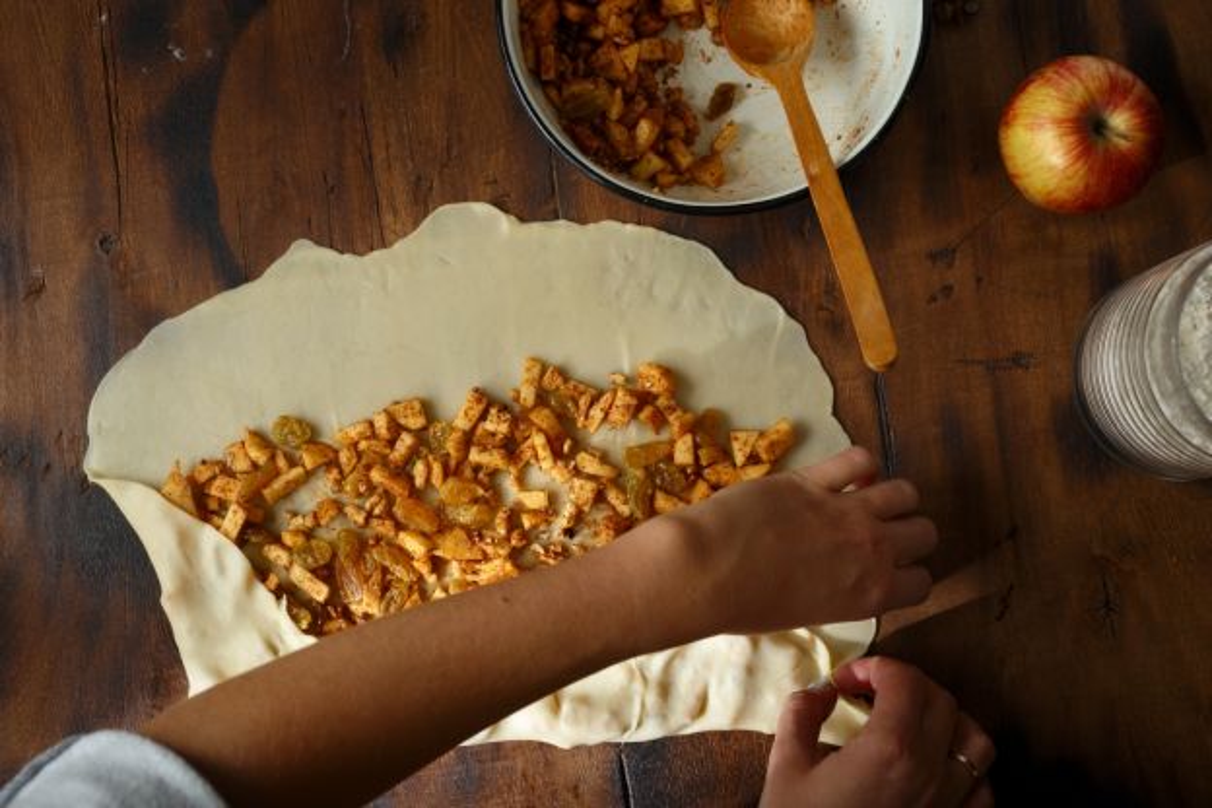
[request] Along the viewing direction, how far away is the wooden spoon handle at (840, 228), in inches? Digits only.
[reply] 26.5
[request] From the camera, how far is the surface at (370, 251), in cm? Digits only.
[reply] 74.9
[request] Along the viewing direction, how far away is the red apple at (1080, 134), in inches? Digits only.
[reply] 27.3
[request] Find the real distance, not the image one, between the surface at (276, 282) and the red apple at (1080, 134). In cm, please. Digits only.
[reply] 39.7
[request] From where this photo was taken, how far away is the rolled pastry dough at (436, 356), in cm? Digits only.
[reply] 74.1
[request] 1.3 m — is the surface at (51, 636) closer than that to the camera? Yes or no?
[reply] yes
